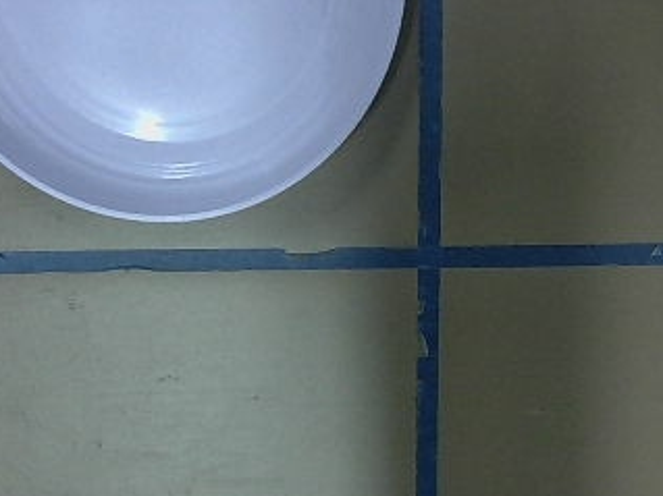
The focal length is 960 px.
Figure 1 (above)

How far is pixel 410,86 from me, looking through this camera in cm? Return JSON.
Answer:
{"estimate_cm": 42.1}
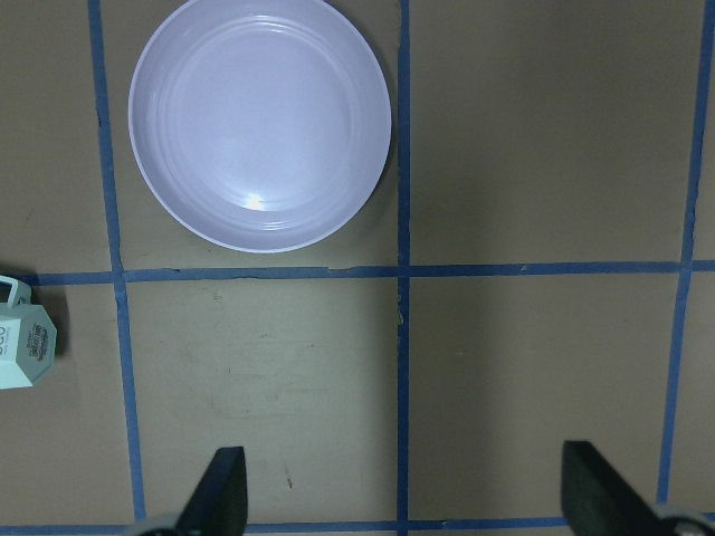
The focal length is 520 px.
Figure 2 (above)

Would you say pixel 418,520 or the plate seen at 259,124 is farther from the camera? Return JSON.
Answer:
{"estimate": "pixel 418,520"}
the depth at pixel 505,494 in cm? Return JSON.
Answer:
{"estimate_cm": 47.9}
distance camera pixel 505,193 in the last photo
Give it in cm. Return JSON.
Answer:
{"estimate_cm": 43.2}
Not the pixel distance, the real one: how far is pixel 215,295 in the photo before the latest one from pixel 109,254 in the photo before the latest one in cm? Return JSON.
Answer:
{"estimate_cm": 5.1}
